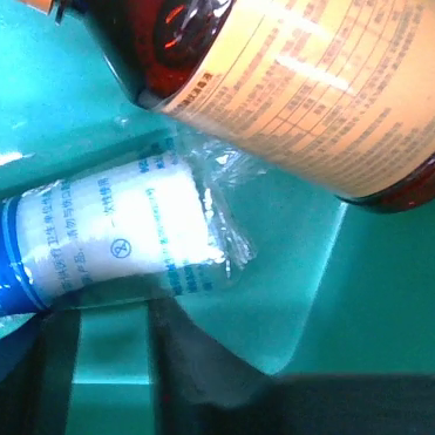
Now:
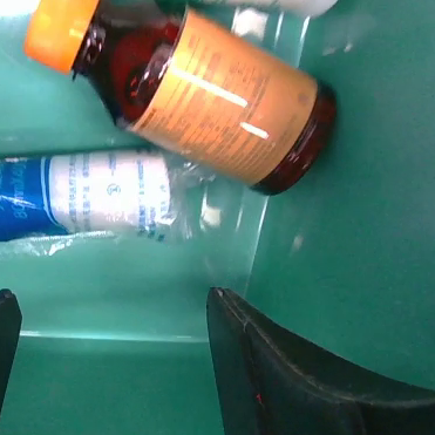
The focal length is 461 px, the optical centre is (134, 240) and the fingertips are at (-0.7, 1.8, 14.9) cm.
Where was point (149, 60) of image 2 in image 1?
out of view
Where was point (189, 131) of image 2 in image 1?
[267, 114]
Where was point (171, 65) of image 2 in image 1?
out of view
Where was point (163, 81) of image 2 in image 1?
[229, 21]
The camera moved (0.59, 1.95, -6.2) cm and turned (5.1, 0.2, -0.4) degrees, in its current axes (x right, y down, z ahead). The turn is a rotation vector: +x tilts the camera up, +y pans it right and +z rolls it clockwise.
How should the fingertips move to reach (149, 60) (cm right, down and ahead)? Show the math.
Same point in image 1: out of view, so can't triangulate
Depth by eye ~ 13.4 cm
Right of the camera = (x - centre x) * depth / focal length = (149 - 134) * 13.4 / 461 = 0.4 cm
Down from the camera = (y - centre y) * depth / focal length = (60 - 240) * 13.4 / 461 = -5.2 cm
Offset = (right, down, depth) - fingertips = (0.4, -5.2, 13.4) - (-0.7, 1.8, 14.9) = (1.1, -7.0, -1.5) cm
Is that point where the fingertips would close? no
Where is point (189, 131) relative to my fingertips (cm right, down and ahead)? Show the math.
Same point in image 1: (267, 114)
Lens distortion: small
With the camera's turn undone = (267, 114) rotated by (-5.1, -0.2, 0.4) degrees = (263, 158)
Shift in x = 263 - 189 = 74 px
Pixels from centre = 263 - 134 = 129 px
Depth = (focal length * move right - pixels from centre * move ahead) / shift = (461 * 0.59 - 129 * (-6.2)) / 74 = (271.99 - (-799.8)) / 74 = 1071.79 / 74 = 14.5 cm
Right of the camera = (x - centre x) * depth / focal length = (189 - 134) * 14.5 / 461 = 1.7 cm
Down from the camera = (y - centre y) * depth / focal length = (131 - 240) * 14.5 / 461 = -3.4 cm
Offset = (right, down, depth) - fingertips = (1.7, -3.4, 14.5) - (-0.7, 1.8, 14.9) = (2.4, -5.2, -0.4) cm
Is that point where the fingertips would close? no
